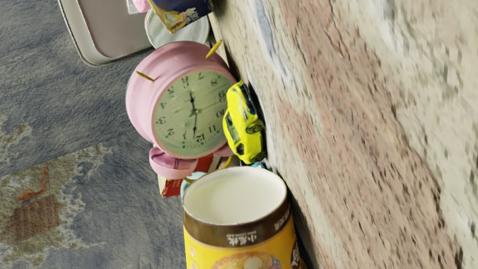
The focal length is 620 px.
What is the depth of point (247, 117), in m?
0.570
